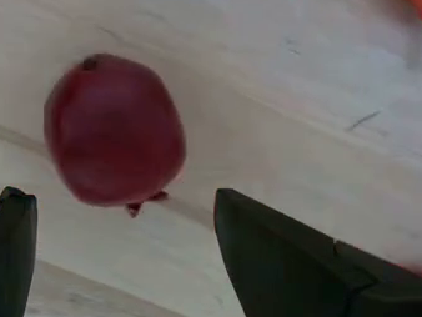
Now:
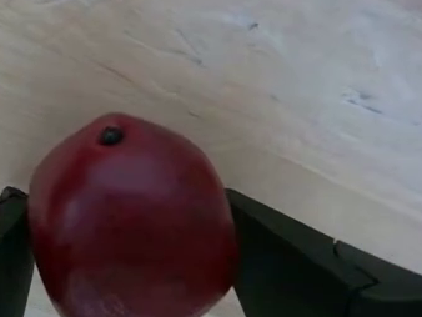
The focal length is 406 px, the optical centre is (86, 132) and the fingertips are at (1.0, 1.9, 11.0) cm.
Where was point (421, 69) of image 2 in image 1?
[330, 21]
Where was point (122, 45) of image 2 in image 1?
[112, 11]
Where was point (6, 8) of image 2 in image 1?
out of view
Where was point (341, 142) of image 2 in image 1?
[276, 79]
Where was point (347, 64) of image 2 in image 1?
[274, 19]
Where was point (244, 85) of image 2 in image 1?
[200, 37]
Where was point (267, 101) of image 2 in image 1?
[219, 49]
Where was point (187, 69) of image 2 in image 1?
[158, 26]
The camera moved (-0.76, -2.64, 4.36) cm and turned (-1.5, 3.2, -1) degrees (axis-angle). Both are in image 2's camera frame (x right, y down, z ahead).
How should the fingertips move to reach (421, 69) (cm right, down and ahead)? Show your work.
In image 1: (330, 21)
Lens distortion: small
With the camera's turn undone = (330, 21) rotated by (1.5, -3.2, 1) degrees = (304, 17)
Parallax in x = 304 - 421 = -117 px
Pixels from centre = 304 - 86 = 218 px
Depth = (focal length · move right - pixels from centre · move ahead) / parallax = (406 · (-0.76) - 218 · 4.36) / (-117) = (-308.56 - 950.48) / (-117) = -1259.04 / (-117) = 10.8 cm
Right of the camera = (x - centre x) · depth / focal length = (421 - 86) · 10.8 / 406 = 8.9 cm
Down from the camera = (y - centre y) · depth / focal length = (69 - 132) · 10.8 / 406 = -1.7 cm
Offset = (right, down, depth) - fingertips = (8.9, -1.7, 10.8) - (1.0, 1.9, 11.0) = (7.9, -3.6, -0.2) cm
If I closed now, would that point be between the fingertips? no
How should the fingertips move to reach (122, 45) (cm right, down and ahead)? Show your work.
In image 1: (112, 11)
Lens distortion: small
With the camera's turn undone = (112, 11) rotated by (1.5, -3.2, 1) degrees = (92, 0)
Parallax in y = 0 - 45 = -45 px
Pixels from centre = 0 - 132 = -132 px
Depth = (focal length · move down - pixels from centre · move ahead) / parallax = (406 · (-2.64) - (-132) · 4.36) / (-45) = (-1071.84 - (-575.52)) / (-45) = -496.32 / (-45) = 11.0 cm
Right of the camera = (x - centre x) · depth / focal length = (122 - 86) · 11.0 / 406 = 1.0 cm
Down from the camera = (y - centre y) · depth / focal length = (45 - 132) · 11.0 / 406 = -2.4 cm
Offset = (right, down, depth) - fingertips = (1.0, -2.4, 11.0) - (1.0, 1.9, 11.0) = (0.0, -4.3, 0.0) cm
If I closed now, would that point be between the fingertips? no
